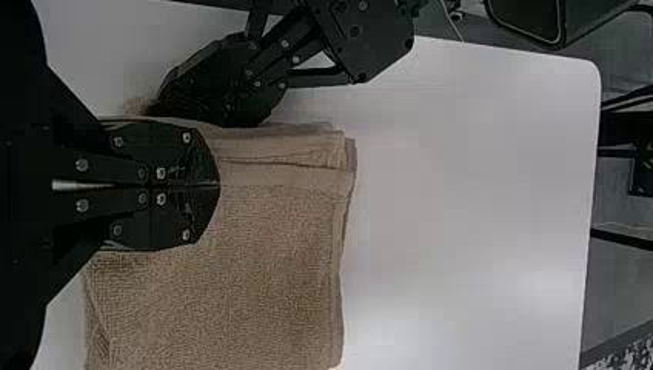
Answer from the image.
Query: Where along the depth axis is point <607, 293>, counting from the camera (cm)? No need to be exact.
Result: about 226 centimeters
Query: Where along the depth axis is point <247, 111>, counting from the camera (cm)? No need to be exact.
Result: about 22 centimeters
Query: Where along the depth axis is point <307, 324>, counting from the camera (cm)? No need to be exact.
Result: about 27 centimeters
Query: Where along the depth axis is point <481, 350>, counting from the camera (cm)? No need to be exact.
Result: about 40 centimeters
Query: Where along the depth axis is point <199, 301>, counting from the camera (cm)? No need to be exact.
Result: about 23 centimeters
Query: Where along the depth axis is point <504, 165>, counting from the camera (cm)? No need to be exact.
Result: about 38 centimeters
